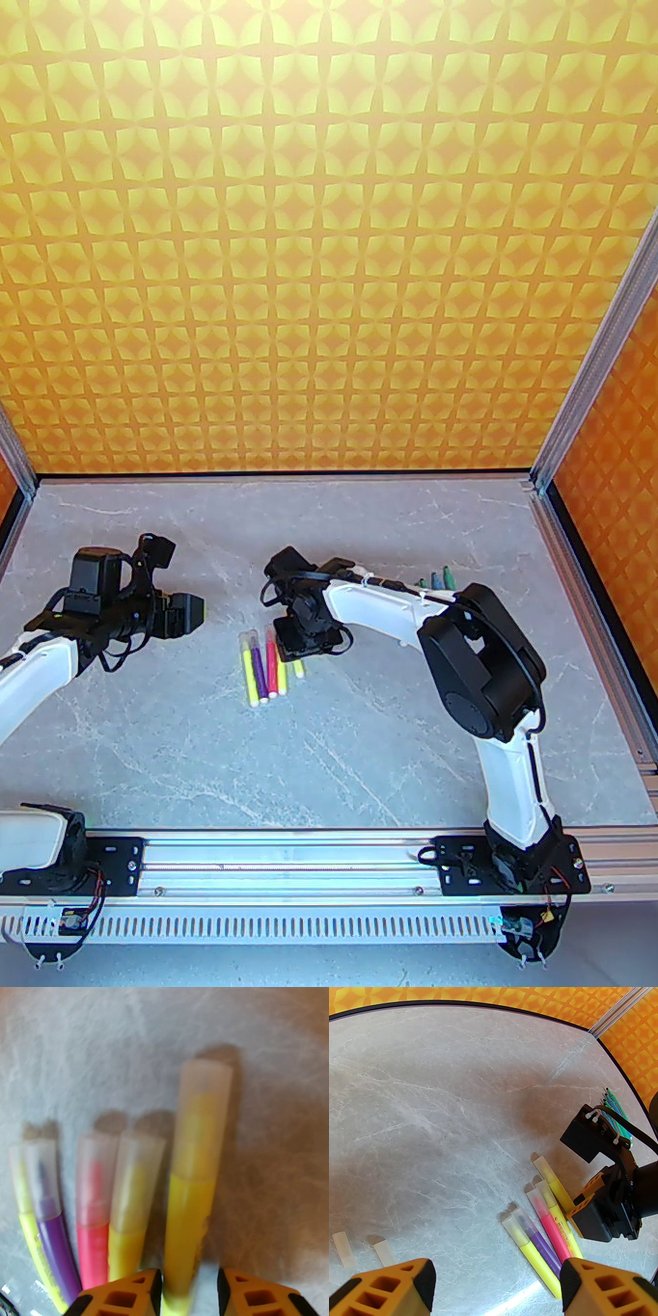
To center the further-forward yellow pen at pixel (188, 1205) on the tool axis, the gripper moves 0.001m to the left and 0.042m up.
